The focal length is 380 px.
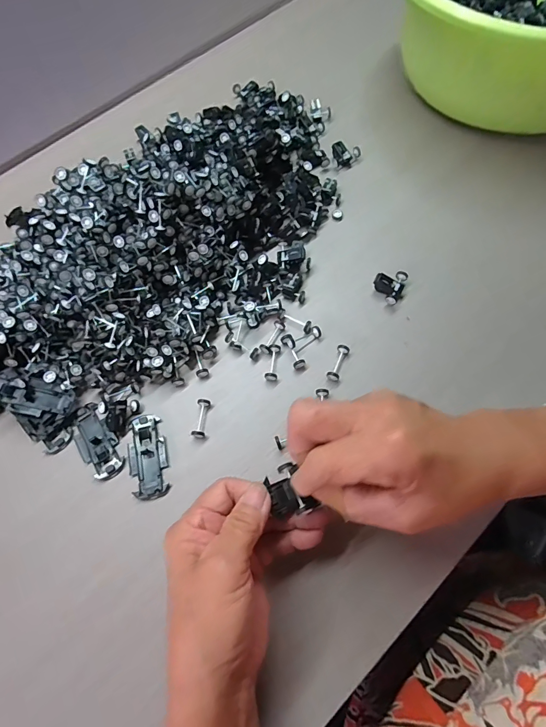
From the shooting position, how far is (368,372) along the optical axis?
0.325m

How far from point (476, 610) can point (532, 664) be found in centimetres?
9.4

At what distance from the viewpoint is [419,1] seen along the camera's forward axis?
0.348 meters

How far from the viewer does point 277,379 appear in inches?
13.05

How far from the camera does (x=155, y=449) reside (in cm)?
30.9

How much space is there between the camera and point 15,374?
31.9 cm

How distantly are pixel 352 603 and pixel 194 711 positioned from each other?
11.9 cm

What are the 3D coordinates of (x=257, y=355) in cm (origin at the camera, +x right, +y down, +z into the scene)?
(-1.4, -0.7, 33.7)

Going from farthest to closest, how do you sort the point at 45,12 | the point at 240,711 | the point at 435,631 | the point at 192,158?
1. the point at 45,12
2. the point at 192,158
3. the point at 435,631
4. the point at 240,711

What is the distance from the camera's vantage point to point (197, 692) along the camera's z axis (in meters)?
0.189

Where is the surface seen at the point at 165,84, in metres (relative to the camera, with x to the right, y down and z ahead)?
(-0.136, -0.354, 0.487)

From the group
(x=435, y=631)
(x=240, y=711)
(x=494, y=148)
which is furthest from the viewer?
(x=494, y=148)

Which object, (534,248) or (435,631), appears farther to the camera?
(534,248)

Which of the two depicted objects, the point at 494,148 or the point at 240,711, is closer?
the point at 240,711

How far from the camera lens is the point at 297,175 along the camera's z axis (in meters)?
0.395

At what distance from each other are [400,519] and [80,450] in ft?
0.820

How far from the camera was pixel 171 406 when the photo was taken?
0.325m

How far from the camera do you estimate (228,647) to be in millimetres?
192

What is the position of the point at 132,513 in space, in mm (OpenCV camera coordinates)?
(-107, 115, 292)

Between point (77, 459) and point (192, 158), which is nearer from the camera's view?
point (77, 459)

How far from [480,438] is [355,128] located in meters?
0.385

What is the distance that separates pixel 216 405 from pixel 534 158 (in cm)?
42.6
